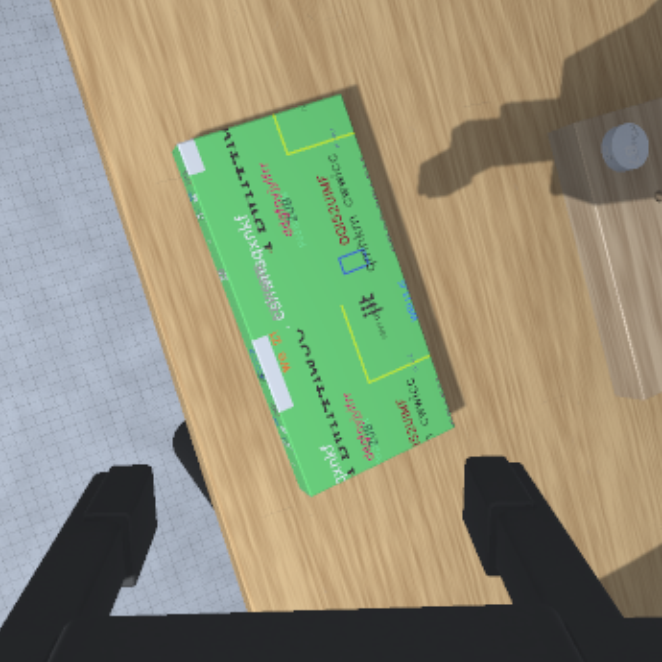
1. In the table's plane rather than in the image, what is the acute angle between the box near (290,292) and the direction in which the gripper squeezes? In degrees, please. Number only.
70
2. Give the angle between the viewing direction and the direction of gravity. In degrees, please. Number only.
19
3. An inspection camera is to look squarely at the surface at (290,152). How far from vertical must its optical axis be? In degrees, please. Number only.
0
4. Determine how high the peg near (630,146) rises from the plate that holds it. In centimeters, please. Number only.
0.8
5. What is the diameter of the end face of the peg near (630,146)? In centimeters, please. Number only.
2.5
